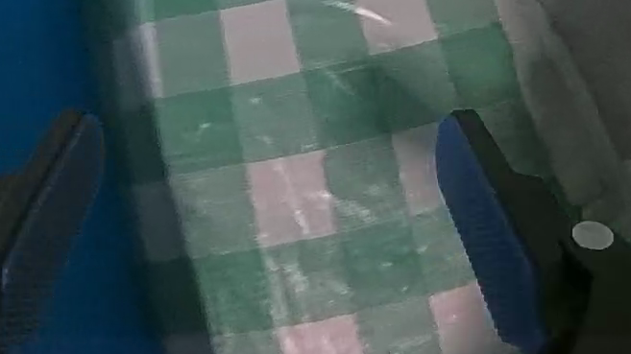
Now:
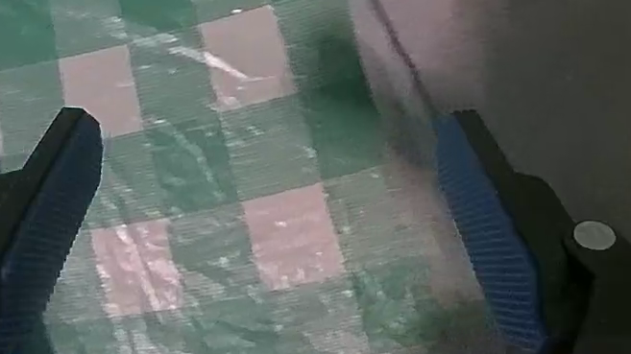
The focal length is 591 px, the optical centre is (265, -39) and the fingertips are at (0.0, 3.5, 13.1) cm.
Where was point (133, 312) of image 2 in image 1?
[284, 241]
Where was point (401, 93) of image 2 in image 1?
[537, 38]
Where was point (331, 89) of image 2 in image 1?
[469, 36]
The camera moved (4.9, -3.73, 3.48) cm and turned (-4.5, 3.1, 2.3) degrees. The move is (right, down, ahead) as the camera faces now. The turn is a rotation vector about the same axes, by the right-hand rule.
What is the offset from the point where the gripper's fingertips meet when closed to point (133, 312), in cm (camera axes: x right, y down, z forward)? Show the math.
In image 1: (284, 241)
Lens distortion: too large to triangulate
Depth ≈ 18.7 cm
Right of the camera ≈ -4.9 cm
Down from the camera ≈ 13.0 cm
Offset = (right, down, depth) - fingertips = (-4.9, 13.0, 18.7) - (0.0, 3.5, 13.1) = (-4.9, 9.5, 5.6) cm
Between the fingers? no
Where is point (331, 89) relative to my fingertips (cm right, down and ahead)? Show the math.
In image 1: (469, 36)
Lens distortion: small
With the camera's turn undone = (469, 36) rotated by (4.5, -3.1, -2.3) degrees = (435, -19)
Disparity in y = -19 - 89 = -108 px
Pixels from centre = -19 - (-39) = 20 px
Depth = (focal length × move down - pixels from centre × move ahead) / disparity = (591 × (-3.73) - 20 × 3.48) / (-108) = (-2204.43 - 69.6) / (-108) = -2274.03 / (-108) = 21.1 cm
Right of the camera ≈ 2.4 cm
Down from the camera ≈ 4.7 cm
Offset = (right, down, depth) - fingertips = (2.4, 4.7, 21.1) - (0.0, 3.5, 13.1) = (2.4, 1.2, 8.0) cm
Between the fingers? no
